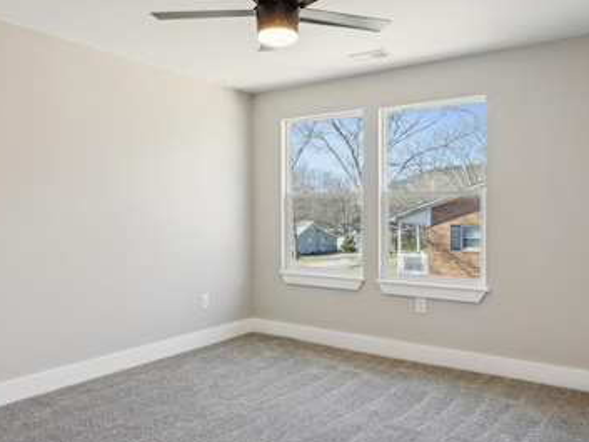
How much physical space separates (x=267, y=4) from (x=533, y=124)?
2.38 m

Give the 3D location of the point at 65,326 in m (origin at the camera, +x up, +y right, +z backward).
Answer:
(-0.75, -1.63, -3.70)

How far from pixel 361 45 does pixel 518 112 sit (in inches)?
49.5

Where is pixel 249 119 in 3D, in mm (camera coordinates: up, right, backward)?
(1044, -467, -5335)

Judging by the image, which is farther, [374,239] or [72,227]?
[374,239]

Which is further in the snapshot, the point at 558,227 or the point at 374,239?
the point at 374,239

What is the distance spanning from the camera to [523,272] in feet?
12.8

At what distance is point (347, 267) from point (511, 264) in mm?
1456

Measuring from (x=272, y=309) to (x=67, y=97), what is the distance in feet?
9.03

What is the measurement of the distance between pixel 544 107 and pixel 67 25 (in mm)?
3331

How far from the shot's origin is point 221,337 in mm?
4967

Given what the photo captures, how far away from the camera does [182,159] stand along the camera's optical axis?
4.60 metres

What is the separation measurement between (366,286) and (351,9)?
7.96 feet

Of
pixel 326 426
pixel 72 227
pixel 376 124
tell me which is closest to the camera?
pixel 326 426

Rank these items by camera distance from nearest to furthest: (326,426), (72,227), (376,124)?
(326,426) → (72,227) → (376,124)

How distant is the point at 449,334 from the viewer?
167 inches

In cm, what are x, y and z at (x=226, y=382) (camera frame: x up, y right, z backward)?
(-115, -49, -377)

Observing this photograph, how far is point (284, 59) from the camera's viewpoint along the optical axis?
408 cm

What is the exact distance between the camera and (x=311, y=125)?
5.10 metres

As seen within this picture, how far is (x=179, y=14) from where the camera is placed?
2514 millimetres

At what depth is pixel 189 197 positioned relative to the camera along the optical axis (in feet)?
15.3

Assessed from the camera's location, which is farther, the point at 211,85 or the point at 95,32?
the point at 211,85

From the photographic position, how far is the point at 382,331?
180 inches
